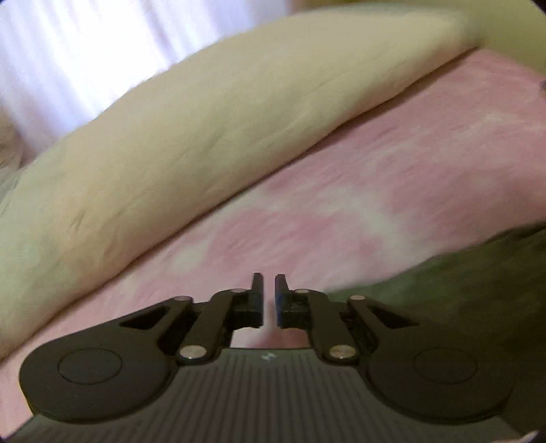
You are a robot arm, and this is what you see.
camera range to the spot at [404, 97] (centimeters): 35.2
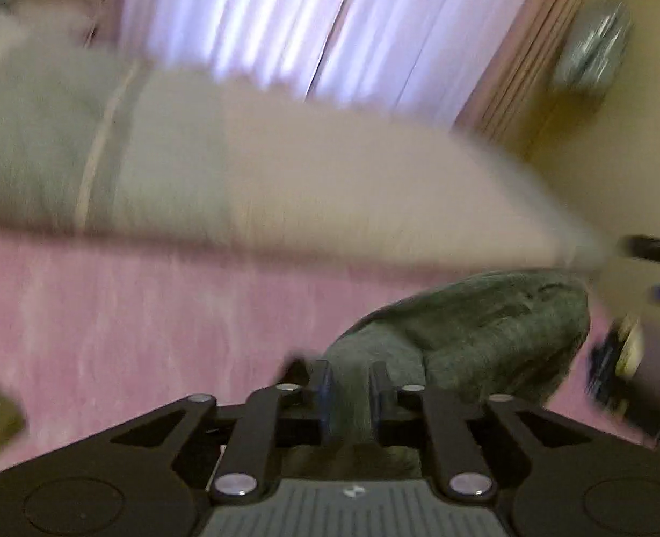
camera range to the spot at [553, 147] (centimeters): 205.7
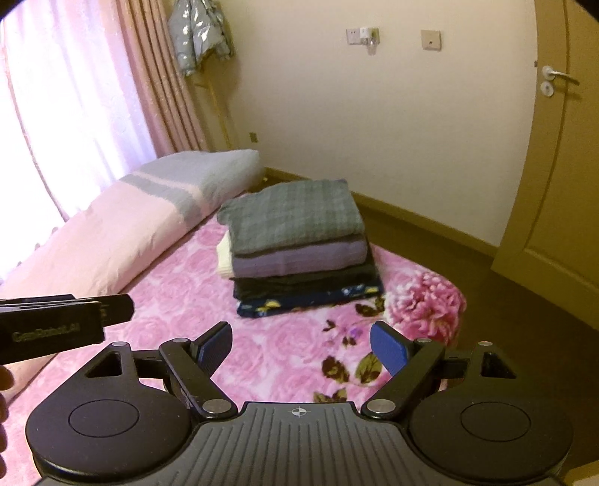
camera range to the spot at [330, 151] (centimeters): 162.6
